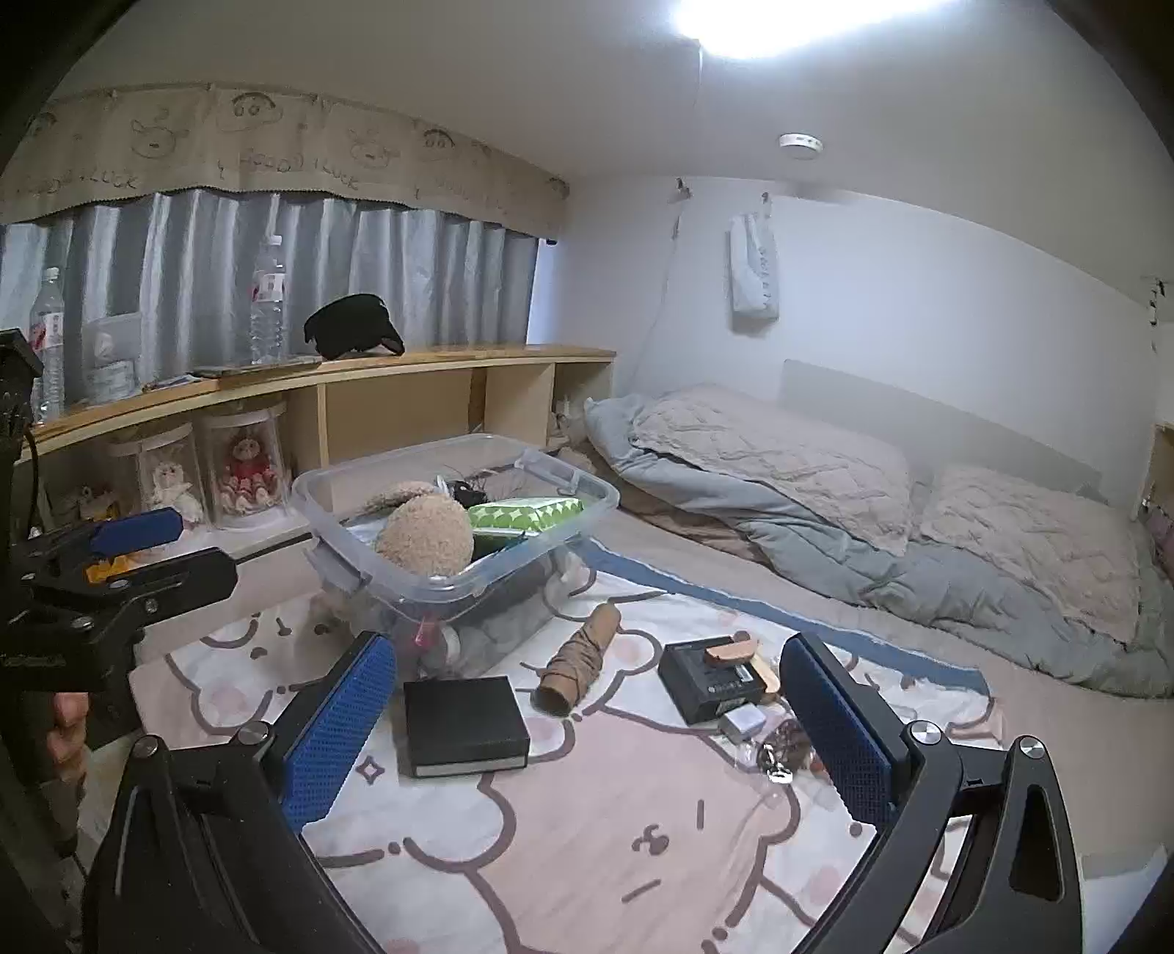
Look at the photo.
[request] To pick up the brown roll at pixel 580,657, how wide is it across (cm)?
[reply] roughly 5.6 centimetres
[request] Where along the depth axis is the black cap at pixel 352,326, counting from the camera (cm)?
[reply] roughly 69.7 centimetres
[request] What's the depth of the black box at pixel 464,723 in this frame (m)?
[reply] roughly 0.379 metres
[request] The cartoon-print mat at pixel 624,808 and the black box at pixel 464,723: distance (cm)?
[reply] roughly 17.0 centimetres
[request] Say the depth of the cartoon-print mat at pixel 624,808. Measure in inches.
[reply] roughly 13.9 inches
